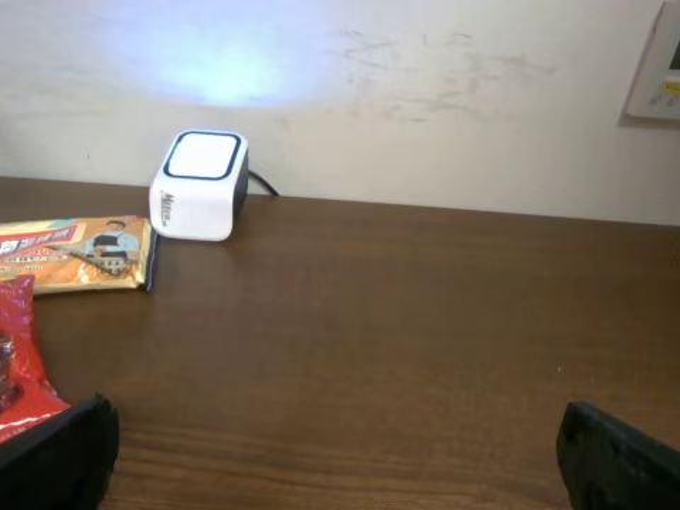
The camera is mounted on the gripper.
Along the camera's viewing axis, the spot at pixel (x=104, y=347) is 35.0 cm out.
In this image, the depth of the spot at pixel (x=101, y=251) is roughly 40.7 cm.
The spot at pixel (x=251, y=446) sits 28.2 cm from the camera.
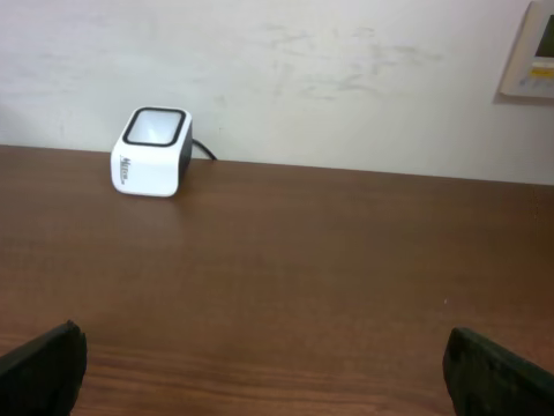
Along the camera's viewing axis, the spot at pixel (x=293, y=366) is 28.7 cm out.
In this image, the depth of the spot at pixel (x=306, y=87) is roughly 58.5 cm.
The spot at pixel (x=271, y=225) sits 46.1 cm from the camera.
